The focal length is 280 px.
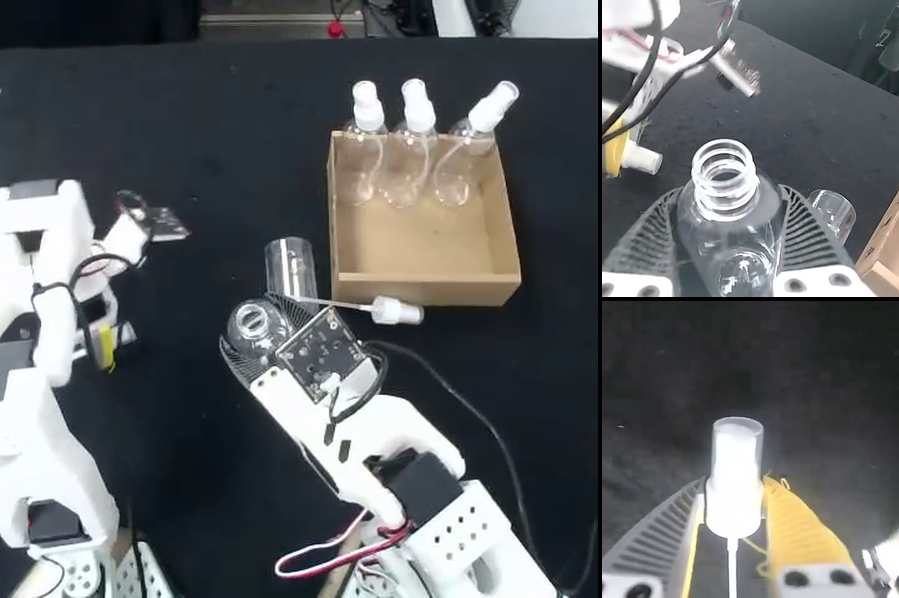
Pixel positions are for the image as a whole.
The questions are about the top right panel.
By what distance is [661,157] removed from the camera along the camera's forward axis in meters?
0.25

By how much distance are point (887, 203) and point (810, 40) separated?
1.746 ft

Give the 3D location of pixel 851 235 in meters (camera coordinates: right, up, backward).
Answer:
(0.085, -0.074, -0.241)

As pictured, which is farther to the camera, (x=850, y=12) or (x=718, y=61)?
(x=850, y=12)

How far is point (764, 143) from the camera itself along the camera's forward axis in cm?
29.0

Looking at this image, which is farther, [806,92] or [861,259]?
[806,92]

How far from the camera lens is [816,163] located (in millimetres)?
284

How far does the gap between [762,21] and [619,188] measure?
1.938ft

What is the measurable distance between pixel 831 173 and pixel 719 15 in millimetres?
322

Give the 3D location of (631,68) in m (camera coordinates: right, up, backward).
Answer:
(-0.069, 0.046, -0.161)

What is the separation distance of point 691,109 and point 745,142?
7.1 cm

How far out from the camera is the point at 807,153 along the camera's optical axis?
0.29m

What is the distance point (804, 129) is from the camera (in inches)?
12.26

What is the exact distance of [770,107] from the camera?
325mm

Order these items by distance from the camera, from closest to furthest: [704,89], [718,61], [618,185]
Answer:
[718,61] < [618,185] < [704,89]

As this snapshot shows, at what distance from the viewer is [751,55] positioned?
1.260ft

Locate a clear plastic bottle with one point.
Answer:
(724, 176)

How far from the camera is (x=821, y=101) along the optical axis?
34.4 cm
